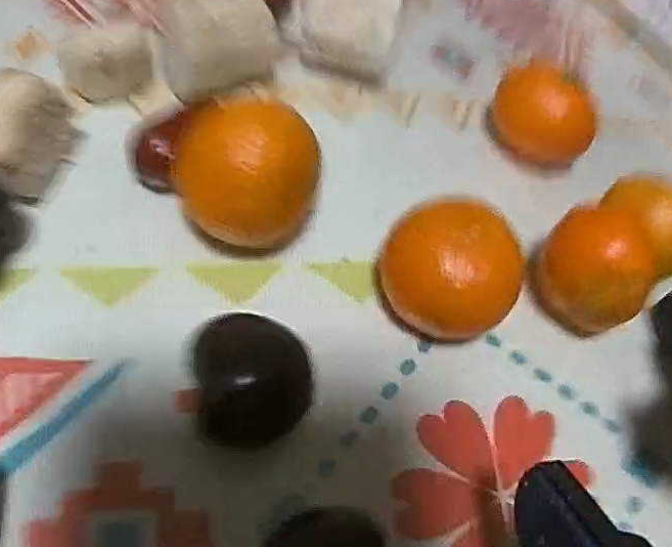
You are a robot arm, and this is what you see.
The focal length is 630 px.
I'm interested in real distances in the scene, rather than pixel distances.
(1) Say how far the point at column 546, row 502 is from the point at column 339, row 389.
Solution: Measured point to point, the point at column 546, row 502 and the point at column 339, row 389 are 0.06 meters apart.
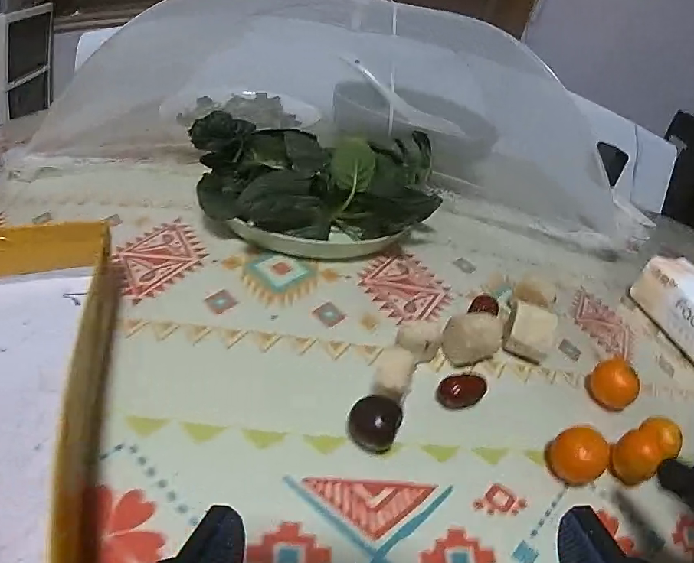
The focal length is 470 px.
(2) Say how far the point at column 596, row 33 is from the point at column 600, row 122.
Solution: Measured point to point, the point at column 596, row 33 and the point at column 600, row 122 are 0.60 meters apart.
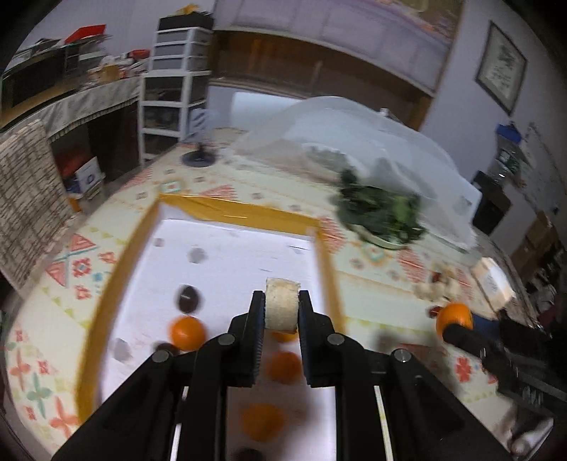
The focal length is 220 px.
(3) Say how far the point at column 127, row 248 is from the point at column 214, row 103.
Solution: Measured point to point, the point at column 127, row 248 and the point at column 214, row 103 are 1.43 meters apart.
